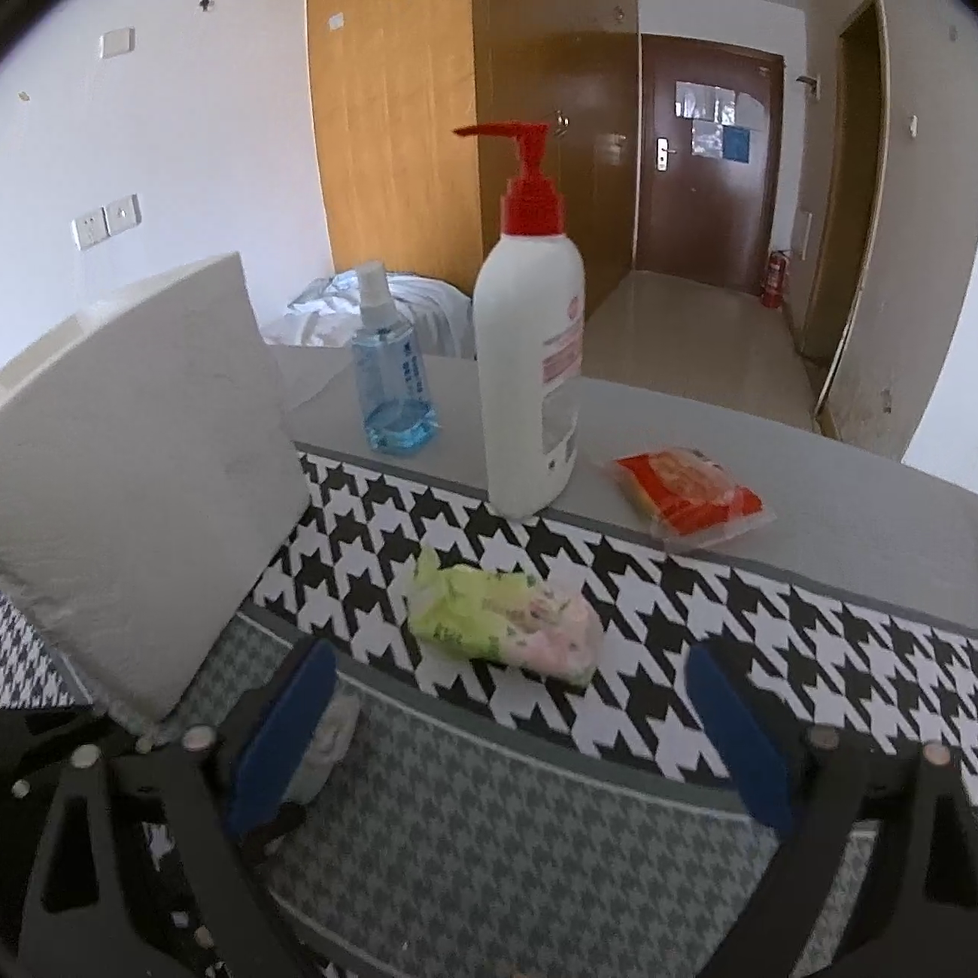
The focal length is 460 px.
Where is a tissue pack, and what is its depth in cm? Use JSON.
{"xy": [509, 625], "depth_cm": 17.4}
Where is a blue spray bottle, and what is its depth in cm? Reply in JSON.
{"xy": [389, 377], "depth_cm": 26.7}
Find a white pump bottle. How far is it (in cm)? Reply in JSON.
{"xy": [528, 384], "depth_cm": 19.8}
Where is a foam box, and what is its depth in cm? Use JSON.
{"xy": [118, 467], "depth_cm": 12.8}
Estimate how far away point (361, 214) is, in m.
1.18
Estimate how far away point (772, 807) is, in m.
0.06
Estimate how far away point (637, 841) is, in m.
0.13
